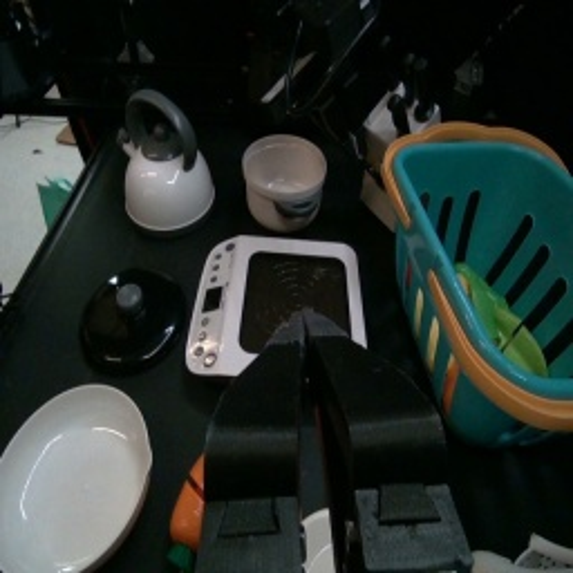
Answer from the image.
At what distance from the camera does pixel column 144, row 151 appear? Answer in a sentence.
In this image, the depth of pixel column 144, row 151 is roughly 46.5 cm.
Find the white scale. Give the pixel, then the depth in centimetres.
column 269, row 303, 38.4 cm
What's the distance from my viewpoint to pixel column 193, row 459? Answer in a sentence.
Pixel column 193, row 459 has a depth from the camera of 31.1 cm.
